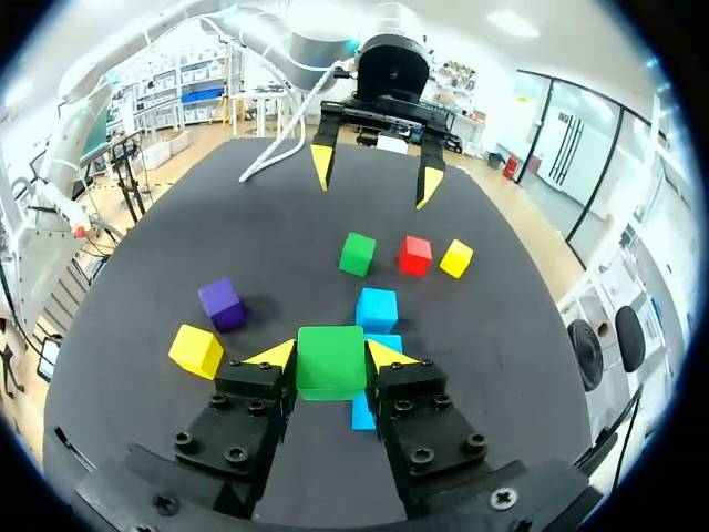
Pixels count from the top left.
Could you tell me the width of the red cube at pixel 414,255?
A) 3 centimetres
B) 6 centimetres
A
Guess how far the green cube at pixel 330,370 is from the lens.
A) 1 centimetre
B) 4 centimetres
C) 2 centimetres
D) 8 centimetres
D
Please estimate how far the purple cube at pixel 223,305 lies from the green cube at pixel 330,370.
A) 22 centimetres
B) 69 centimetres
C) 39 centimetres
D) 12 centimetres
D
